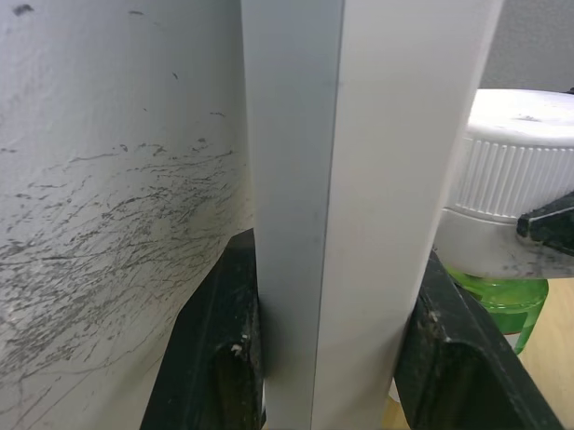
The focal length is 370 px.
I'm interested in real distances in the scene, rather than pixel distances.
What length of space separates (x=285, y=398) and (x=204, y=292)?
1.19 inches

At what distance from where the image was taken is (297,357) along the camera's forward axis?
0.069 metres

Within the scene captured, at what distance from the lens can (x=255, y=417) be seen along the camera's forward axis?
65 millimetres

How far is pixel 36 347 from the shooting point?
0.078 metres

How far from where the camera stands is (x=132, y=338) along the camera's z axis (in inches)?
4.12

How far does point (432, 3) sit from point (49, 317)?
0.296ft

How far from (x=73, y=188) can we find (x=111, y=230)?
0.049 ft

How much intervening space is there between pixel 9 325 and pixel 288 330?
2.11 inches

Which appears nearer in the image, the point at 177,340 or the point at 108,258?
the point at 177,340

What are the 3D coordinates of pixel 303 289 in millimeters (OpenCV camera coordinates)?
(3, 12, 61)

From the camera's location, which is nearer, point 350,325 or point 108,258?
point 350,325

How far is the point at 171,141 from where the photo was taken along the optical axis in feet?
0.292

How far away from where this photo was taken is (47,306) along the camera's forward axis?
0.077 meters

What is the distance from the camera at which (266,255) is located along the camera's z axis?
0.199 feet

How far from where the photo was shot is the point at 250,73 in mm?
51

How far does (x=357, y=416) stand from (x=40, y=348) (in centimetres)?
6.9

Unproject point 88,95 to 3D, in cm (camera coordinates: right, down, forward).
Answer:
(-3.7, -2.2, 6.8)

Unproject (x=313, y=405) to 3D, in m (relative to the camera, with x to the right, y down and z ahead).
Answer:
(0.005, 0.039, 0.075)

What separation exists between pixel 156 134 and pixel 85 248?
0.029 m

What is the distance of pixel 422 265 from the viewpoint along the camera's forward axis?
61 mm

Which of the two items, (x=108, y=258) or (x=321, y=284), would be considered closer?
(x=321, y=284)
